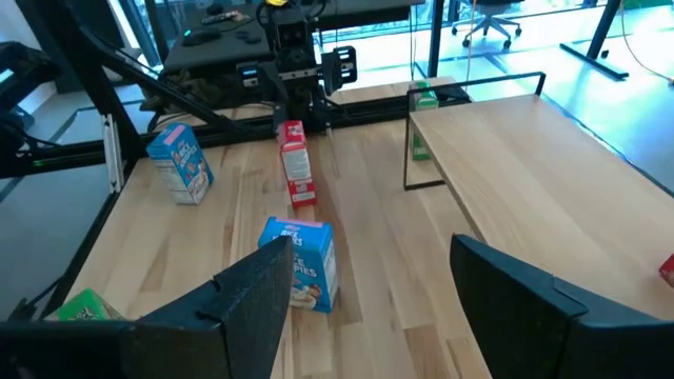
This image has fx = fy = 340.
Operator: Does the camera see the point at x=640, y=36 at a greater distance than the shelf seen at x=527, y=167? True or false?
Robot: True.
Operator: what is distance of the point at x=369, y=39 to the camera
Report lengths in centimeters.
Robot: 363.9 centimeters.
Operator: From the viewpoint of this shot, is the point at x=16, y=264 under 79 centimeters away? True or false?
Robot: True.
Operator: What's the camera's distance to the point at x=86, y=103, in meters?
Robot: 3.112 meters.
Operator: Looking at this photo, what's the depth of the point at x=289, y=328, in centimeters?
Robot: 41.9 centimeters.
